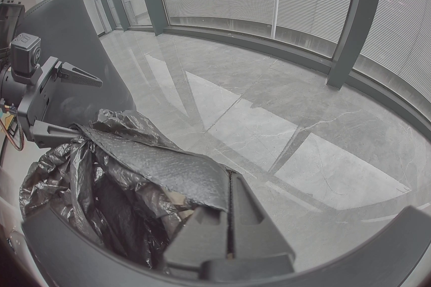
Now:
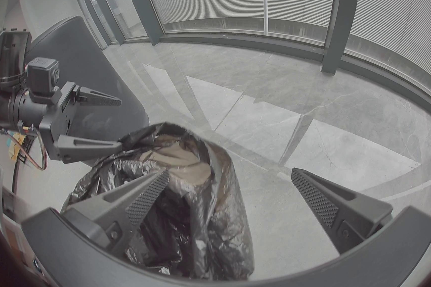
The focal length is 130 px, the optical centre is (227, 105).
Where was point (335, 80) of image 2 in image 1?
[339, 95]
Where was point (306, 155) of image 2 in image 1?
[301, 175]
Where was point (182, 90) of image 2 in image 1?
[176, 84]
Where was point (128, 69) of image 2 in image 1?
[126, 56]
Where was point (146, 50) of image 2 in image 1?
[149, 40]
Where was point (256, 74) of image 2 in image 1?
[257, 78]
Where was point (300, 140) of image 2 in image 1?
[297, 157]
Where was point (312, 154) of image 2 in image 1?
[308, 174]
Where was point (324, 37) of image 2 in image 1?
[332, 51]
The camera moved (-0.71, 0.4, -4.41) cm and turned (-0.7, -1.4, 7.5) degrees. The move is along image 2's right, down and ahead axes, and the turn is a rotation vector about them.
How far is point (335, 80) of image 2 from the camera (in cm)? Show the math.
Same point in image 1: (339, 95)
Lens distortion: too large to triangulate
Depth by eye ≈ 46.0 cm
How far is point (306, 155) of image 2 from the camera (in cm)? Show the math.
Same point in image 1: (301, 175)
Lens distortion: too large to triangulate
Depth by eye ≈ 30.8 cm
